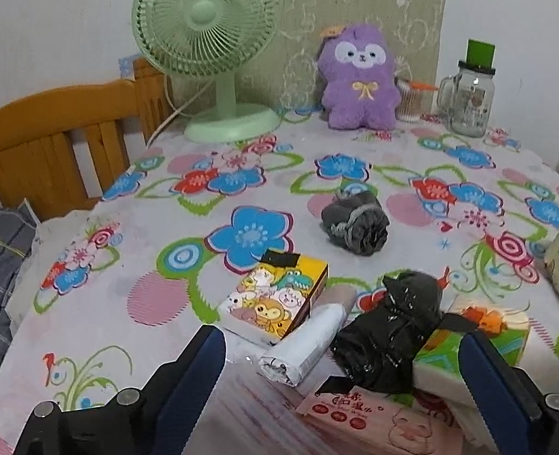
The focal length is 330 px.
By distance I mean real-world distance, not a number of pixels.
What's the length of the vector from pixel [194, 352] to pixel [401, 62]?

68.5 cm

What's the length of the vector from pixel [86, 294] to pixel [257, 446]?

20.4 cm

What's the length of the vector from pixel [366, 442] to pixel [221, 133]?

48.5 cm

